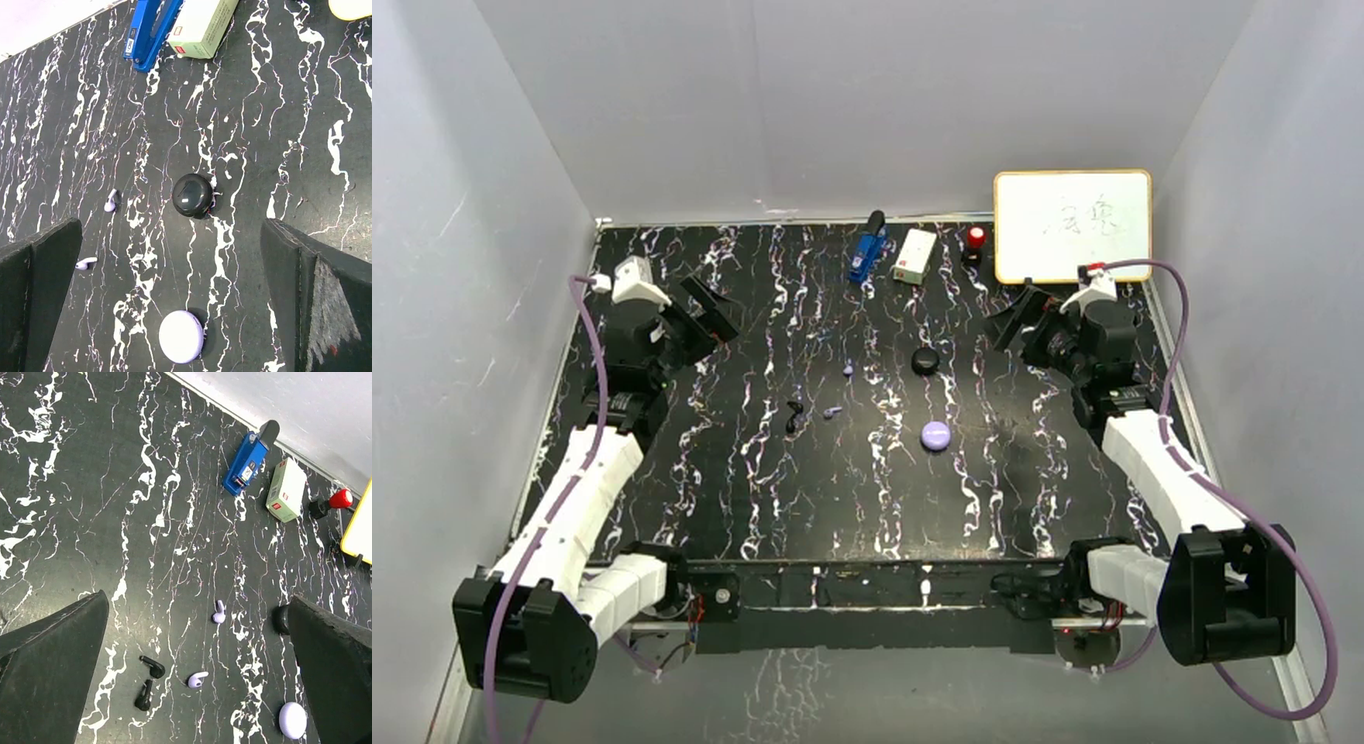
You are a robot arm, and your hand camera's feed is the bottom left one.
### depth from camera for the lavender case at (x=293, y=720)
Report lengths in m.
0.431m

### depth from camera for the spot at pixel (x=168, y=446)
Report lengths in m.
0.450m

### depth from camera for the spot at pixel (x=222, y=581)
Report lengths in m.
0.446m

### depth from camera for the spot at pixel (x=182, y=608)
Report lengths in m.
0.397m

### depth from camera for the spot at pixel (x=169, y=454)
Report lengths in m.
0.447m

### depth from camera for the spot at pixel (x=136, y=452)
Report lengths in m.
0.417m

